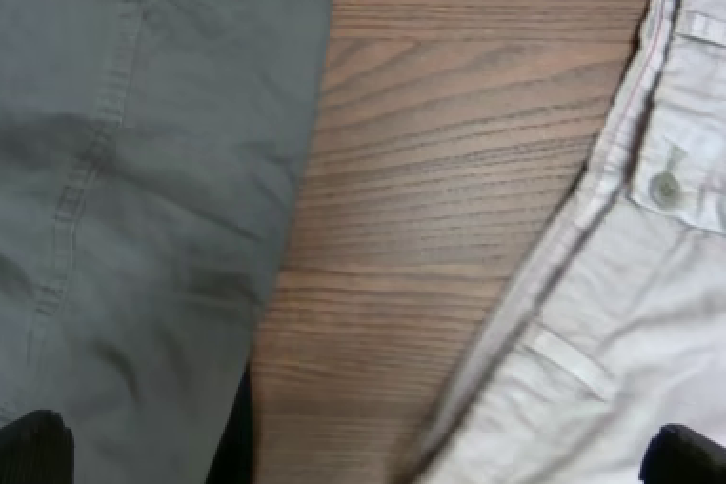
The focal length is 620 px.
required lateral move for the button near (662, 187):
right
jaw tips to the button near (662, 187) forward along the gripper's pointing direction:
23.6cm
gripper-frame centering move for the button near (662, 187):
right: 16.1cm / down: 5.3cm
